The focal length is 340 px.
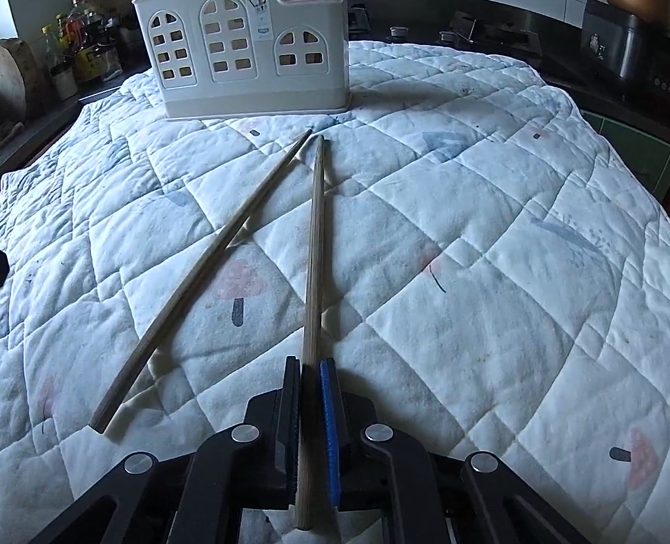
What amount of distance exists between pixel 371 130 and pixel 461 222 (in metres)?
0.119

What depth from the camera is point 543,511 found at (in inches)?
1.91

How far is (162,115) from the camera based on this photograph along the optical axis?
31.5 centimetres

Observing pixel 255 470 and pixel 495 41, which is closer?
pixel 255 470

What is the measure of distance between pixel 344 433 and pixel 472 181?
18.3cm

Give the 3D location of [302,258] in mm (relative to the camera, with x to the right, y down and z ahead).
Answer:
(-15, -7, 165)

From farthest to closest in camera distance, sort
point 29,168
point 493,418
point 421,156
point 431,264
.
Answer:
point 29,168 → point 421,156 → point 431,264 → point 493,418

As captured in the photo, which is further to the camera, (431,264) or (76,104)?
(76,104)

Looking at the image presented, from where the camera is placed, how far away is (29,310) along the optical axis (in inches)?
5.76

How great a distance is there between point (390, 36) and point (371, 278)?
697 mm

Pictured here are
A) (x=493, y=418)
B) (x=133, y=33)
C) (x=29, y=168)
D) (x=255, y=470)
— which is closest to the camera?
(x=255, y=470)

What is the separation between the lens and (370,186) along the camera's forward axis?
8.01 inches

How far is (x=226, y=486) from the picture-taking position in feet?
0.191

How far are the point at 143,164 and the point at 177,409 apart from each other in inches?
8.41

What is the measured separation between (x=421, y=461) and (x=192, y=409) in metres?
0.088

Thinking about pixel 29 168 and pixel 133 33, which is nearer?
pixel 29 168

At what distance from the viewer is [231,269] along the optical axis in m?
0.160

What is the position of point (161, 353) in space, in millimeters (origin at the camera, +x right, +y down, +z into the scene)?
(-73, 35, 130)

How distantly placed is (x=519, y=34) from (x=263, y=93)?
751 mm

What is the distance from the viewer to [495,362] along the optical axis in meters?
0.126

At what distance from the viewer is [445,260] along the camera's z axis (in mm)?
163

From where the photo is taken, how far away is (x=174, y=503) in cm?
6.0

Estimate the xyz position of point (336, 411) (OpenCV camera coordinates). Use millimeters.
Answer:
(1, 39, 90)
